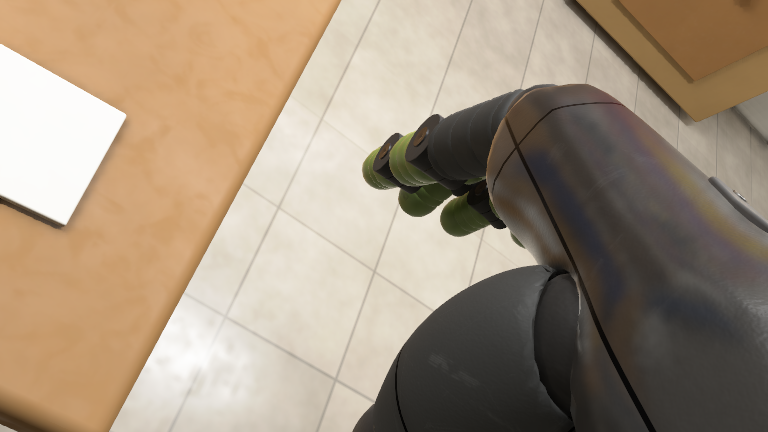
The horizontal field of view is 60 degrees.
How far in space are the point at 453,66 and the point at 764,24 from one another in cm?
128.0

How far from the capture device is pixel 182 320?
1347 mm

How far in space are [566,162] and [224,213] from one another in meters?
0.45

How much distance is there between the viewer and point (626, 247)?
0.09 m

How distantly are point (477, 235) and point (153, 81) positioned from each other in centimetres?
151.0

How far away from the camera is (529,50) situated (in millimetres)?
2429

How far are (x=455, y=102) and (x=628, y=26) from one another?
3.439 feet

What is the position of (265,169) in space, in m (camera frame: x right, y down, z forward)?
(-0.284, -0.111, 1.580)

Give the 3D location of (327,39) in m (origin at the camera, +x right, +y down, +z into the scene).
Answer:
(-0.157, -0.492, 1.836)

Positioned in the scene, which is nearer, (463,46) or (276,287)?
(276,287)

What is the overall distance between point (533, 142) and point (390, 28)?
6.451 ft

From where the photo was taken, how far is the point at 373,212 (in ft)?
5.71

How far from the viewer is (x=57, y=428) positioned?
0.41 meters

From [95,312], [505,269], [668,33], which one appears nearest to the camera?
[95,312]

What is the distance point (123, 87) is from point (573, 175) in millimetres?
468

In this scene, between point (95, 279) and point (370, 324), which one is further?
point (370, 324)

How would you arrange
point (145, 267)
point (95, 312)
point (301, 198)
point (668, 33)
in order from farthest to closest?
1. point (668, 33)
2. point (301, 198)
3. point (145, 267)
4. point (95, 312)

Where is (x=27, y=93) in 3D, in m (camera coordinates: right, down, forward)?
(-0.246, -0.085, 0.455)

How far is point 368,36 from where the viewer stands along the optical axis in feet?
6.36

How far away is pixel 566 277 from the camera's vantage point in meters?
0.10

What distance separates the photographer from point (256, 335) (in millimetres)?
1433

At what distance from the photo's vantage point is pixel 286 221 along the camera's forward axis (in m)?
1.57

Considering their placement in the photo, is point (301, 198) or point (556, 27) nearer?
point (301, 198)
